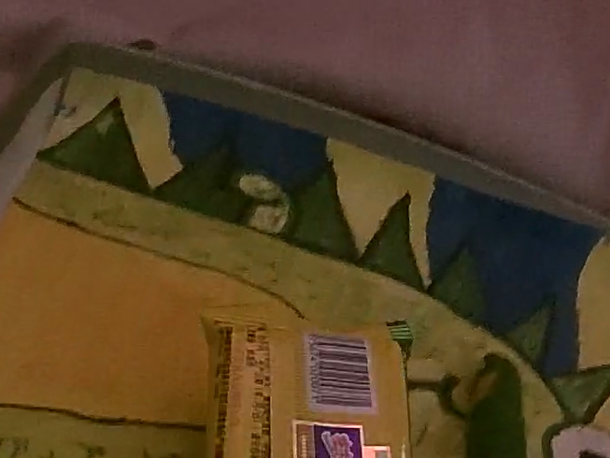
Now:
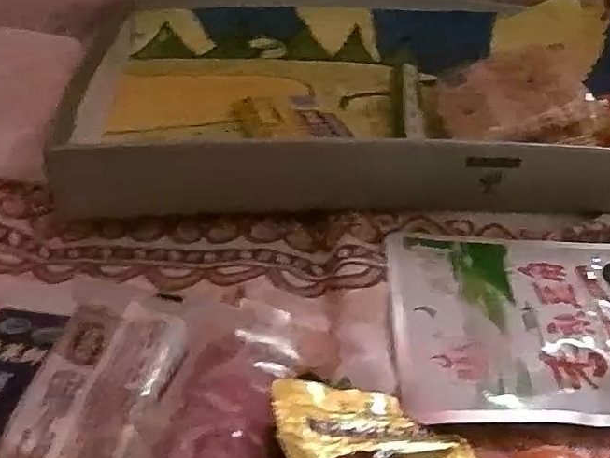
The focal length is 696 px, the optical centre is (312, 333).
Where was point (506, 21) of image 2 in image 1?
[607, 249]
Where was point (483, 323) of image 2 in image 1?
out of view
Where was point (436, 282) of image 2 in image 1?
out of view
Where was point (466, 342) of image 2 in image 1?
out of view
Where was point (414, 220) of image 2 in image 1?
out of view
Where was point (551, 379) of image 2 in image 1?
out of view
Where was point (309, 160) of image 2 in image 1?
out of view
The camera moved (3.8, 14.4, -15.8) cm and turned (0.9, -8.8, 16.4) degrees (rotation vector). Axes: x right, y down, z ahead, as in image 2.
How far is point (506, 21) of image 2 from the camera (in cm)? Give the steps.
In image 1: (607, 249)
Lens distortion: too large to triangulate
Depth by eye ≈ 46.2 cm
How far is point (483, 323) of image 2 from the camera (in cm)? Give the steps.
In image 1: out of view, so can't triangulate
Depth by eye ≈ 24.0 cm
